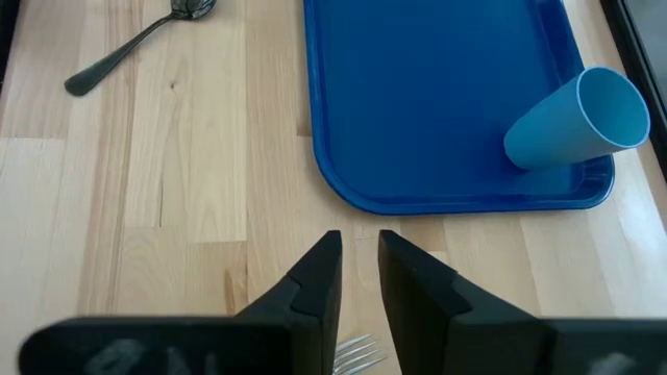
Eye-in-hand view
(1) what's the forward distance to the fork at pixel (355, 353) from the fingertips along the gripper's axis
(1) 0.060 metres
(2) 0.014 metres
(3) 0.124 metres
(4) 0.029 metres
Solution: (3) 0.124 metres
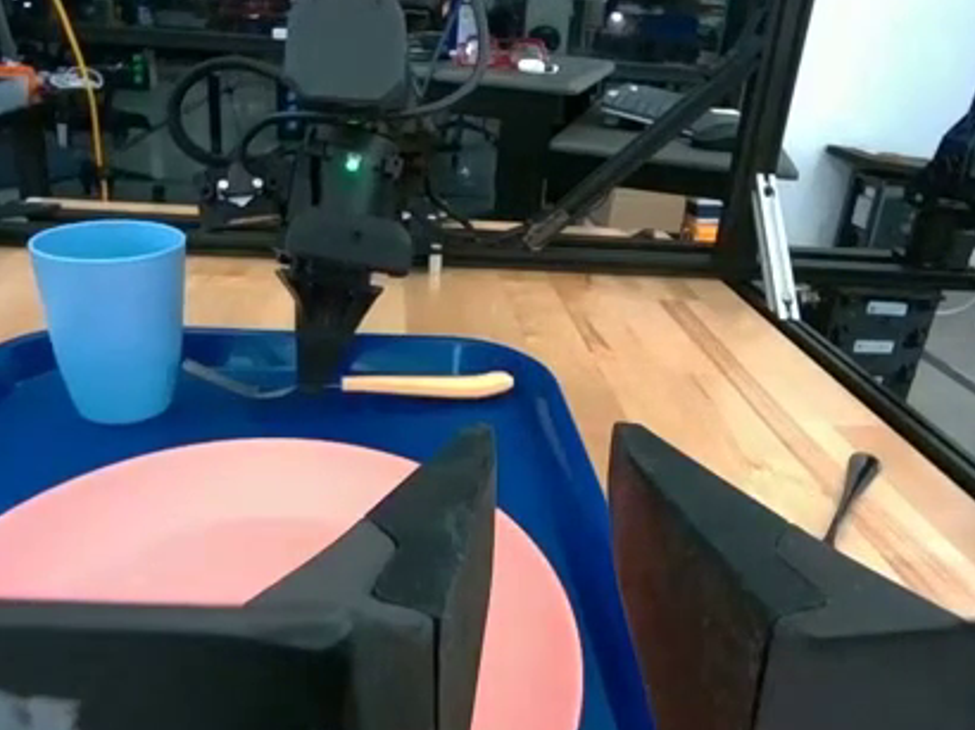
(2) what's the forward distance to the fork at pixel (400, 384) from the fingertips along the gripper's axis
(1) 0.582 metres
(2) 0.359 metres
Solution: (2) 0.359 metres
